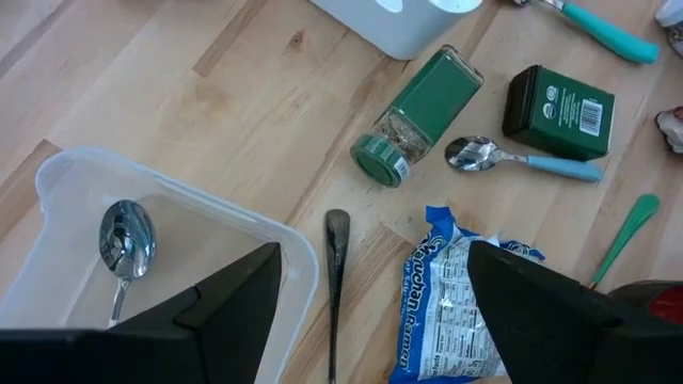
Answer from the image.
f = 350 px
Ignoring left-right and up-down, how far ahead of the fingers along the tool axis is the snack bag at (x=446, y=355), in centimeters? Answer: approx. 8.3 centimeters
Ignoring left-right and up-down, how far ahead of the fingers along the tool axis is the green spice jar at (x=418, y=116), in centimeters? Answer: approx. 14.7 centimeters
Ignoring left-right and up-down, how far ahead of the fingers along the tool axis is the green box at (x=558, y=117), in centimeters? Answer: approx. 19.0 centimeters
Ignoring left-right and up-down, how far ahead of the fingers along the tool axis is the metal spoon at (x=126, y=228), in centimeters? Answer: approx. 8.7 centimeters
From the wrist cam's point of view, where is the snack bag relative to the gripper's aim, horizontally and vertically, in centimeters? Answer: right: 5.8 centimeters / down: 12.4 centimeters
Is the robot's tool lined up with the green spice jar at (x=418, y=116), allowing 3 centimeters of error? Reply YES or NO. Answer: NO
Please give the horizontal and the vertical move that line up the jaws with the green box at (x=558, y=117). (Unit: centimeters) Answer: right: 16.5 centimeters / up: 1.9 centimeters
